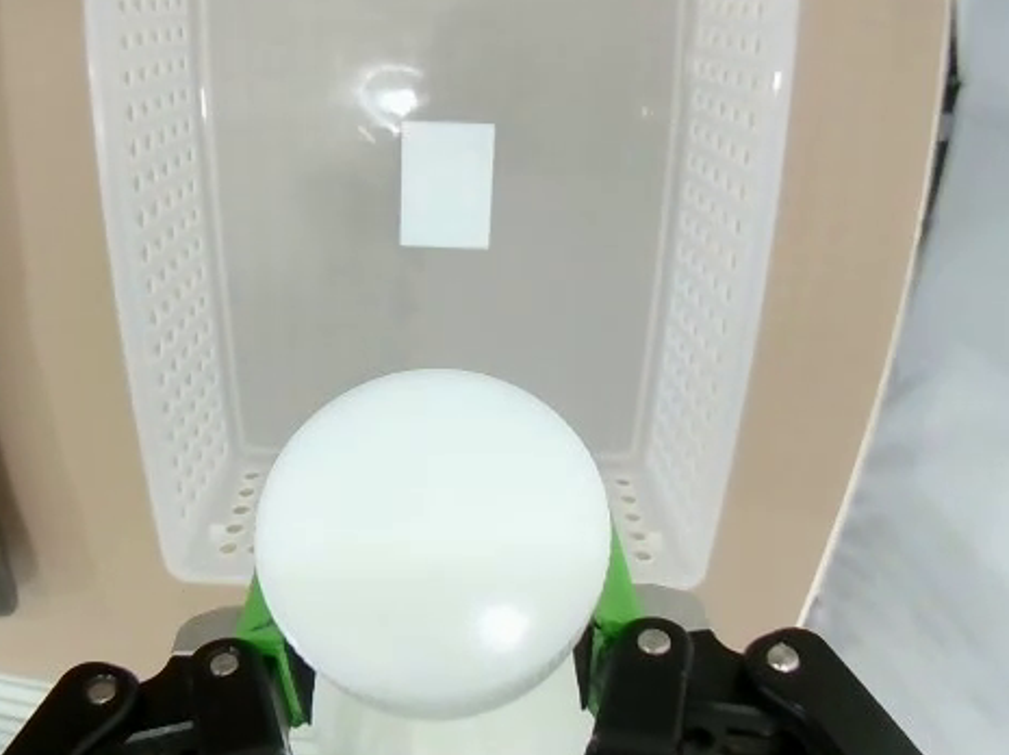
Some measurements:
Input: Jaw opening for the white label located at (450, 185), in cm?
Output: 3.5 cm
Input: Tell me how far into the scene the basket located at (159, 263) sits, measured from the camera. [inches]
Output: 10.3 in
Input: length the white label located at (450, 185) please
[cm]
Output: 5.0 cm
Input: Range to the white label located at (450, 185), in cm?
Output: 30.0 cm
